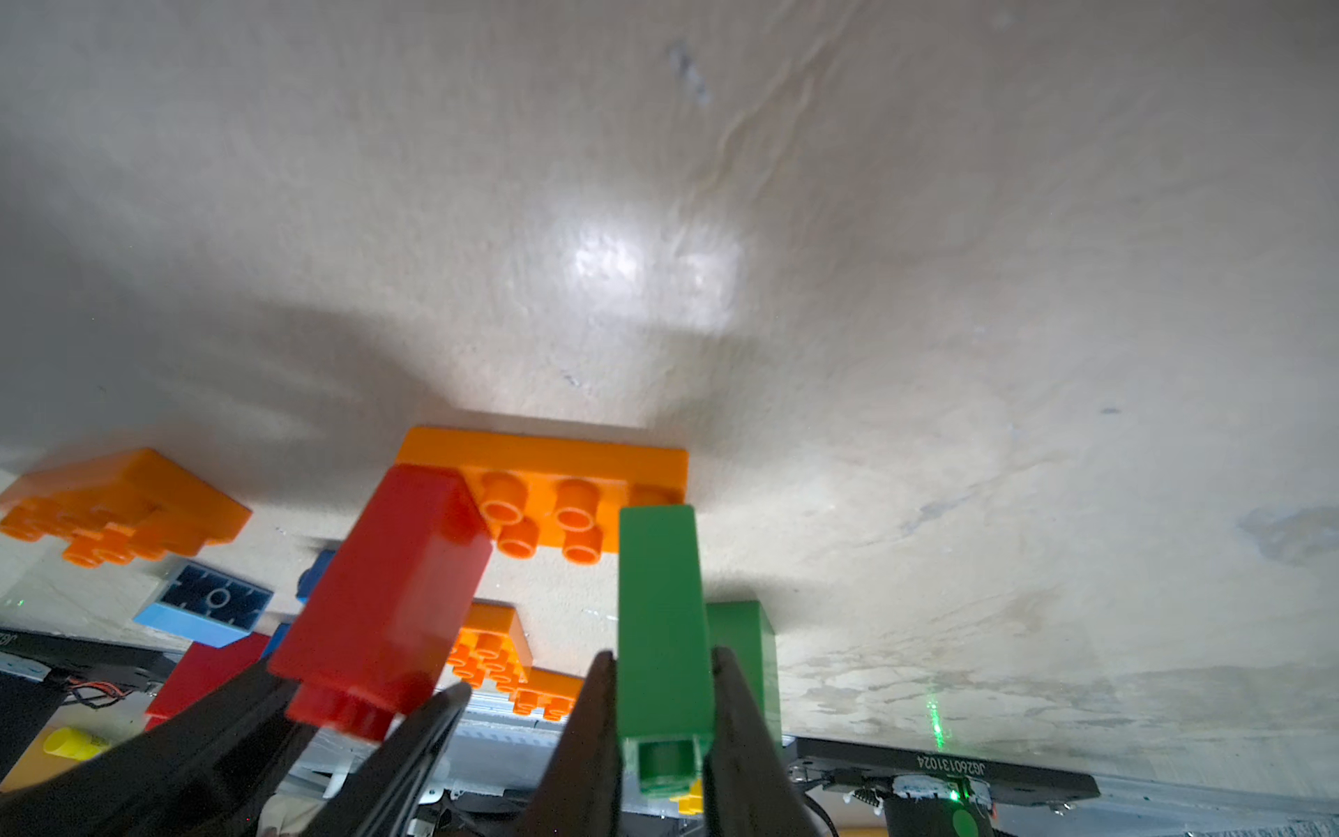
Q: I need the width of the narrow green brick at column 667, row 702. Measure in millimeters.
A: Roughly 15 mm.
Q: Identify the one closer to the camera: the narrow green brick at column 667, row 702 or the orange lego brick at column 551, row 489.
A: Pretty sure it's the narrow green brick.
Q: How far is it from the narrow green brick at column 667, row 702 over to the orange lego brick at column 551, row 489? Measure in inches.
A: About 1.9 in apart.
